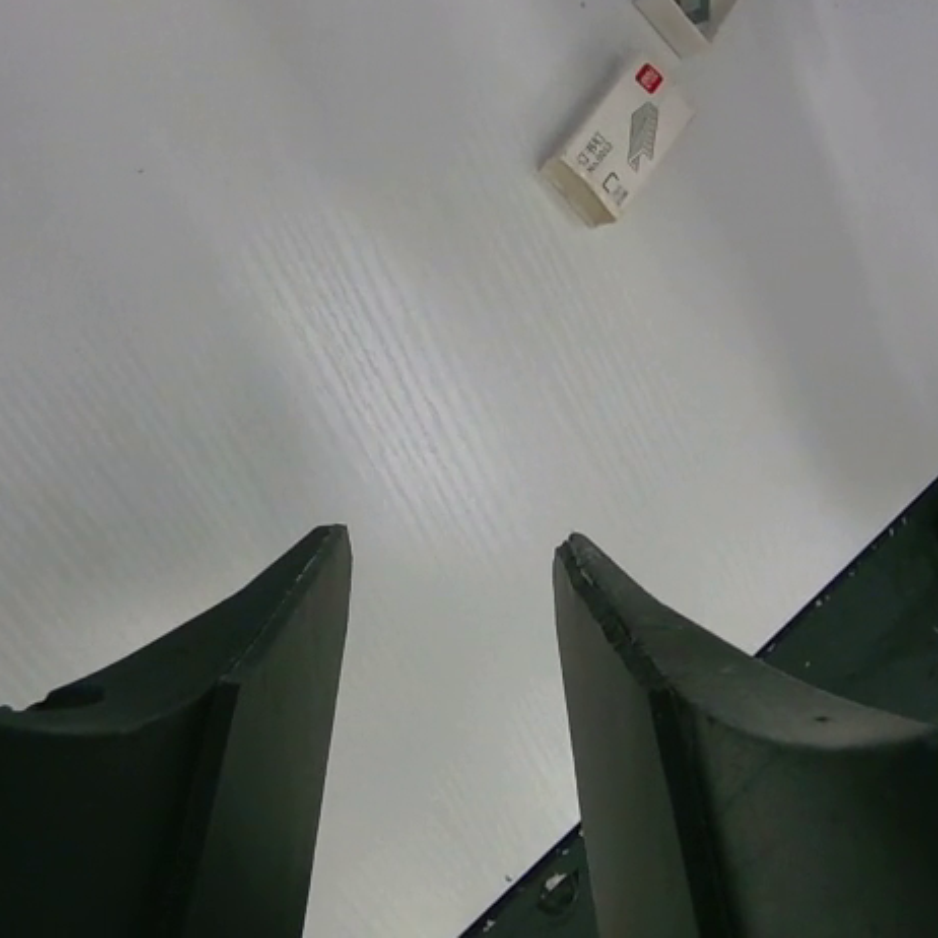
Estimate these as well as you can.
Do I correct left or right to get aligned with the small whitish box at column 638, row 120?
right

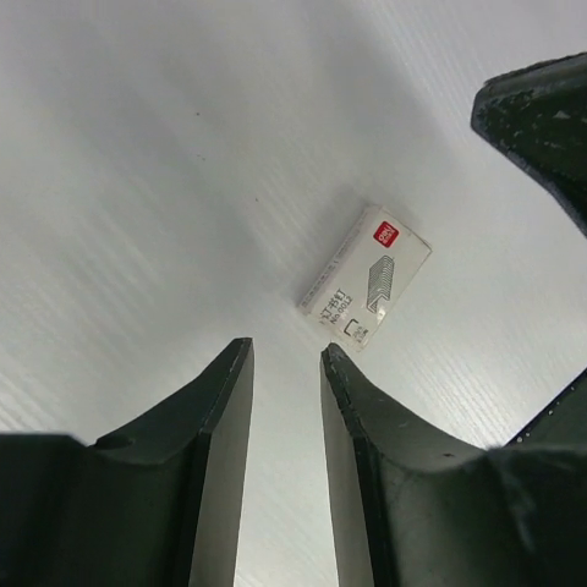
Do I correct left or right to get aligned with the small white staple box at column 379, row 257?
right

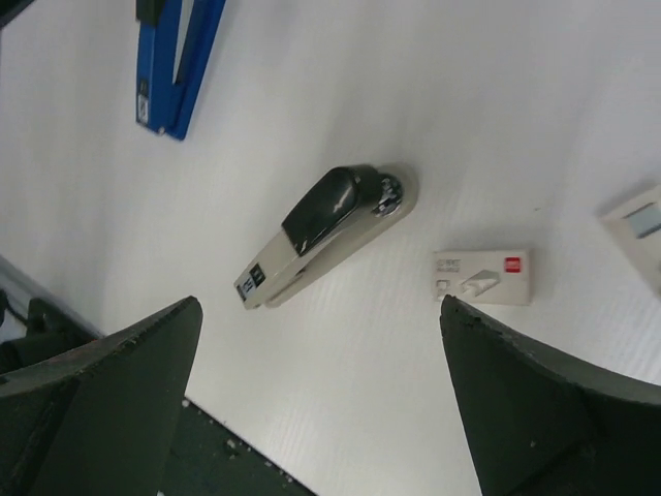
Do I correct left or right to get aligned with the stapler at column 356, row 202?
right

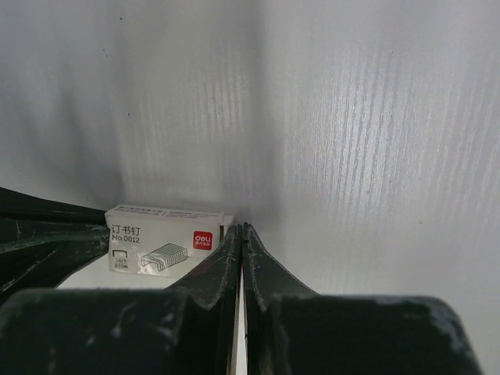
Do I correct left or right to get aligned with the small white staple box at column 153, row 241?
left

